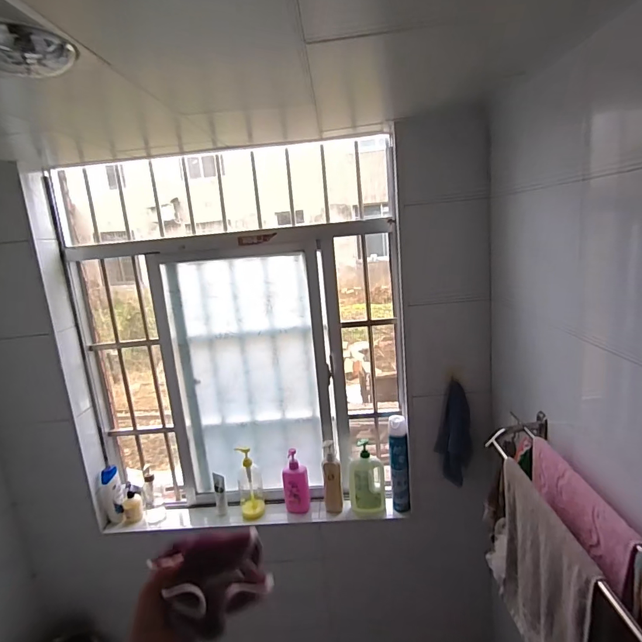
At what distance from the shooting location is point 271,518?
5.254ft

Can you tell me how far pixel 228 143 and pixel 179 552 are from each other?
4.179 ft

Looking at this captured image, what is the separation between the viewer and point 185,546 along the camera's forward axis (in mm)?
520

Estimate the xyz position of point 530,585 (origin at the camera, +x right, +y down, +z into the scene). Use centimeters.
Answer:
(41.5, 52.6, 83.8)

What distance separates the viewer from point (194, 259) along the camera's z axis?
4.834 feet

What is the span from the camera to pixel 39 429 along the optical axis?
1457mm

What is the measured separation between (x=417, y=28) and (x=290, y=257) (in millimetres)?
745

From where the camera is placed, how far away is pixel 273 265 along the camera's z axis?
147.7cm

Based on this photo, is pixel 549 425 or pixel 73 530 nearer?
pixel 549 425

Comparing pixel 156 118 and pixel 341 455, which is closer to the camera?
pixel 156 118

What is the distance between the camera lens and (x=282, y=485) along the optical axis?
5.187 ft

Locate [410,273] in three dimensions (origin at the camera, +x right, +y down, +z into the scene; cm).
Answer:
(27.7, -14.6, 131.2)

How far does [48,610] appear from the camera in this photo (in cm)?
153.1

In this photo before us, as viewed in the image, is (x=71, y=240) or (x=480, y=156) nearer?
(x=480, y=156)

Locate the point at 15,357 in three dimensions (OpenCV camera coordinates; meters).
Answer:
(-1.038, 0.124, 1.433)

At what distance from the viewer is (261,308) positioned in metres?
1.51

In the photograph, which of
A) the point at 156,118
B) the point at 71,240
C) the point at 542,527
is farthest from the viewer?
the point at 71,240

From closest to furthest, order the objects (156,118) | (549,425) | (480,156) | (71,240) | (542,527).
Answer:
(542,527) → (549,425) → (480,156) → (156,118) → (71,240)

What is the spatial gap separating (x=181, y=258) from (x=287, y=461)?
2.709 ft

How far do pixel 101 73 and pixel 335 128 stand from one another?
729 mm

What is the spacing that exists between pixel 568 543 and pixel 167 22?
1.60 meters

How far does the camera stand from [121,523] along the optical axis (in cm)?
161.1

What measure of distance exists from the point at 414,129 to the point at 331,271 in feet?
1.68
